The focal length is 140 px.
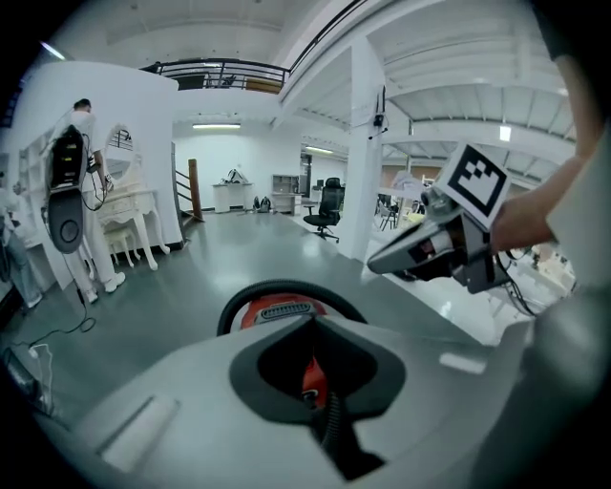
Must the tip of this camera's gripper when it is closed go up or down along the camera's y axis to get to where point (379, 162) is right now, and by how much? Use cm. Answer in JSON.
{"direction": "up", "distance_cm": 78.8}

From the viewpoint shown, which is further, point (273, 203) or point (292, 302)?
point (273, 203)

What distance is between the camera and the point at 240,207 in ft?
12.717

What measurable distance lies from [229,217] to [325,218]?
7.101ft

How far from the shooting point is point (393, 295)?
98.9 centimetres

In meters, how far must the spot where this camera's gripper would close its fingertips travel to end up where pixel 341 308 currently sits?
0.273

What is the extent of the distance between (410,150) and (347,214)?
0.898 m

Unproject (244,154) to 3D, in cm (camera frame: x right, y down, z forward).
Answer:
(-188.6, -260.2, 357.3)

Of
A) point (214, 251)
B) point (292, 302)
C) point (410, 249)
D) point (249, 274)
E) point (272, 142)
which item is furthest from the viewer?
point (272, 142)

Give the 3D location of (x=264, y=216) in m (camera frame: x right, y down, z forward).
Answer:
(-1.044, -0.641, 3.219)

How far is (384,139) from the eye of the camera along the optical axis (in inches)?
39.88

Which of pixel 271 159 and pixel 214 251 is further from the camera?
pixel 271 159

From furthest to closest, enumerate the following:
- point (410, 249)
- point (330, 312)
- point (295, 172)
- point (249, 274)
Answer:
point (295, 172) → point (249, 274) → point (330, 312) → point (410, 249)

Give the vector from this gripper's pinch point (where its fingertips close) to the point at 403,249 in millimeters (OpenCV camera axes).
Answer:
(95, -47, 33)

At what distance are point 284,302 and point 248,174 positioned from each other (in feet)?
14.624

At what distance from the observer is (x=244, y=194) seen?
3.770 m

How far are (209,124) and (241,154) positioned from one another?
1185 mm

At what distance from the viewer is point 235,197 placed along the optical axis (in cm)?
367.2

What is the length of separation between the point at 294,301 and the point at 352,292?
0.791 m

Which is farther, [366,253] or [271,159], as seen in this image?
[271,159]

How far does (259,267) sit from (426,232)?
1.306 m

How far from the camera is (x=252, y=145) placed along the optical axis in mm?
3601

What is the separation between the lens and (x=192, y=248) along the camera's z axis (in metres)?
1.503

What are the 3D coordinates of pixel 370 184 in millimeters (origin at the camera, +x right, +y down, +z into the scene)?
(551, -537, 1198)

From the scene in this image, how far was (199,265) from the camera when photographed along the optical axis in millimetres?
1212

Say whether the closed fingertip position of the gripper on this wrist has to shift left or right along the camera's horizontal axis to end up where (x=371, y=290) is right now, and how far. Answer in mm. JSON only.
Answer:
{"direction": "right", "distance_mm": 471}

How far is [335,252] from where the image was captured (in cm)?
164.3
